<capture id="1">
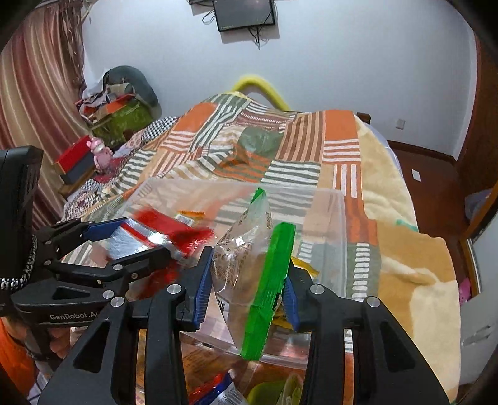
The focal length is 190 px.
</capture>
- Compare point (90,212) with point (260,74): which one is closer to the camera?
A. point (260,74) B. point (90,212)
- B. point (90,212)
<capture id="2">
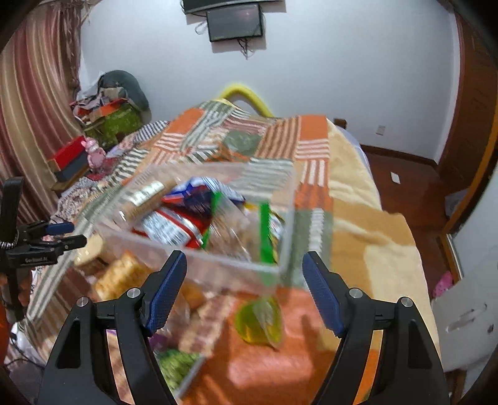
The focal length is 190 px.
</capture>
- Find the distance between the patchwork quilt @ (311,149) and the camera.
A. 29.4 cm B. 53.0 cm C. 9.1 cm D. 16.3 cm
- B. 53.0 cm
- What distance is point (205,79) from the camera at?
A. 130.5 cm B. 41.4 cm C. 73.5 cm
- A. 130.5 cm
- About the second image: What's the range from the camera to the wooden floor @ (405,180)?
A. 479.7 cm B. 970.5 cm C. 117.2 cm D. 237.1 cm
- C. 117.2 cm
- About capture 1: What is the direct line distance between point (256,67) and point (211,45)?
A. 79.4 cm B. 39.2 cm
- B. 39.2 cm
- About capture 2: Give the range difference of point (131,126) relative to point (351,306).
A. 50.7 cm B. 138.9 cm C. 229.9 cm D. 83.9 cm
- B. 138.9 cm
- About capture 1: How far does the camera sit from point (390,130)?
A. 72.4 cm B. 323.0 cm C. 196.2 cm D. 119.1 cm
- D. 119.1 cm
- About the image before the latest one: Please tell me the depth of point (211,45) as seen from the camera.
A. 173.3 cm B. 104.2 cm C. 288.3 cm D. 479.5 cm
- B. 104.2 cm
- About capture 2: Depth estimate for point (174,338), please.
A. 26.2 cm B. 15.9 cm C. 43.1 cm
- B. 15.9 cm
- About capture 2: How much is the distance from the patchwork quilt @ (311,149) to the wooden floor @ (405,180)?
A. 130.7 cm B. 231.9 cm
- A. 130.7 cm
